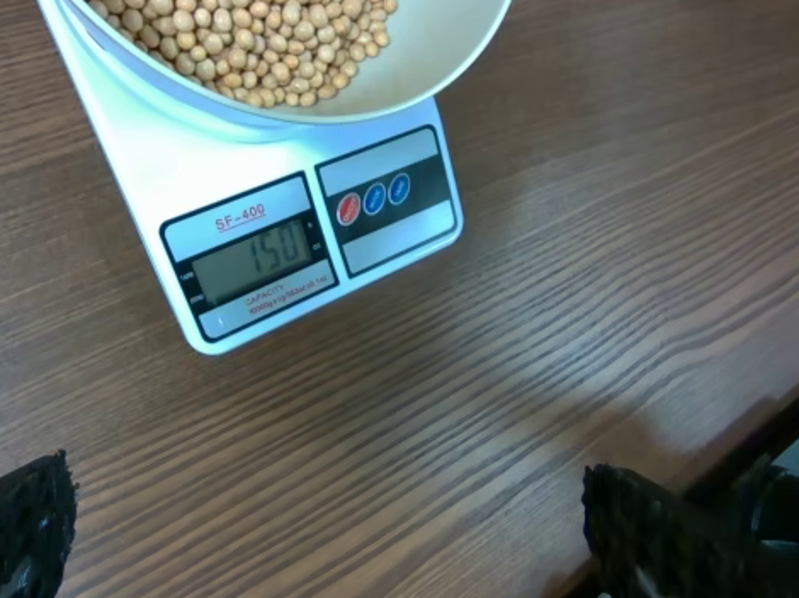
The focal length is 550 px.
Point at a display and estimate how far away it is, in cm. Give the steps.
Pixel: (242, 267)
Opposite edges: (201, 284), (306, 239)
Span in the image = √((306 − 201)² + (284 − 239)²) = 114 px
True span ≈ 5.0 cm
Depth = focal length × true span / span in the image = 550 × 5.0 / 114 = 24.1 cm
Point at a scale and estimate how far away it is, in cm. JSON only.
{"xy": [286, 209], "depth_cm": 24.3}
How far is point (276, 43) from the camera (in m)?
0.198
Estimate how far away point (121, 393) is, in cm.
23.8
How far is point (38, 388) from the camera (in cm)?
22.5
